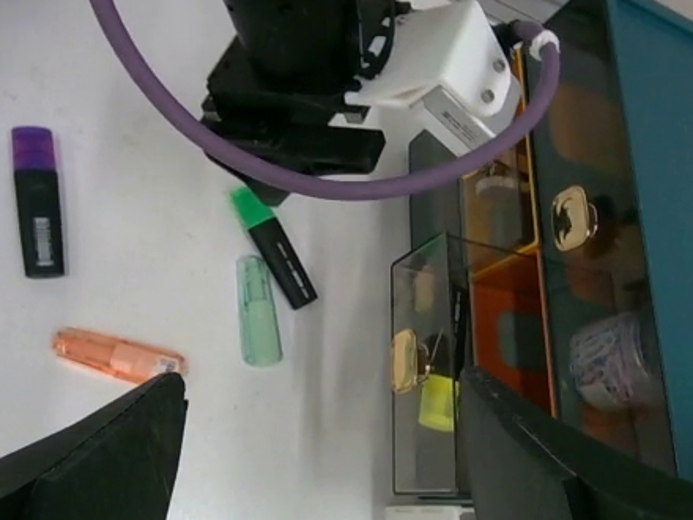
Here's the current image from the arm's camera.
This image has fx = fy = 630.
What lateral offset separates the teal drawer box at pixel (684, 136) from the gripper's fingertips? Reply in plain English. The side-to-side move that centers the gripper on the teal drawer box at pixel (684, 136) is 22.3 centimeters right.
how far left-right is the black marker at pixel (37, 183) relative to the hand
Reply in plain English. The horizontal offset in the image from the tool tip to the black marker at pixel (37, 183) is 19.7 centimeters left.
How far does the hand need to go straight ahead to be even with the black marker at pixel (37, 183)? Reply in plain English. The along-axis distance from the fingertips to the black marker at pixel (37, 183) works out to 24.5 centimeters.
